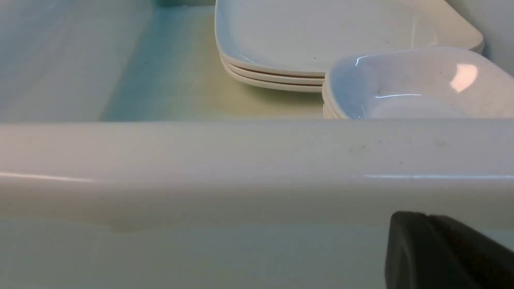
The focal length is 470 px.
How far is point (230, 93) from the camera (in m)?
0.425
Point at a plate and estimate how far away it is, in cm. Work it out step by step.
Position in the image: (297, 21)
Edges: (215, 30), (458, 13)
Size in the image = √((458 − 215)² + (30 − 13)²) = 244 px
Real size ≈ 23.4 cm
Depth = focal length × real size / size in the image = 470 × 23.4 / 244 = 45.1 cm
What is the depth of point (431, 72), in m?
0.343
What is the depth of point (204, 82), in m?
0.443
